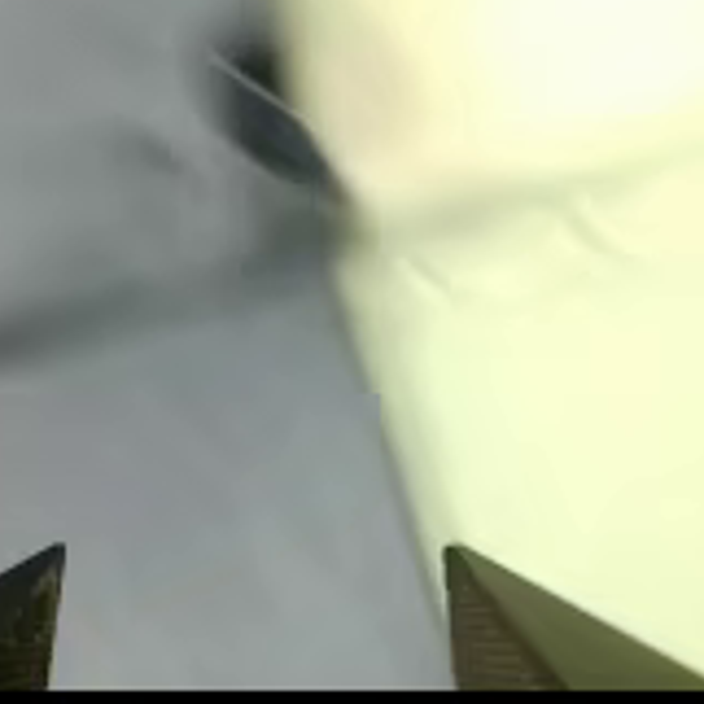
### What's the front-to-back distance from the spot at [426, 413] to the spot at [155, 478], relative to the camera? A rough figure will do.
55 millimetres.

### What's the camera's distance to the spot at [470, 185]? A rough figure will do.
222 millimetres.

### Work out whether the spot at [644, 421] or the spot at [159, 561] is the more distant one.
The spot at [159, 561].

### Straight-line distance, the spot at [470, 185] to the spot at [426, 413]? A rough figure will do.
57 millimetres.

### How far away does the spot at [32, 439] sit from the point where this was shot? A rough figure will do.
324 millimetres.

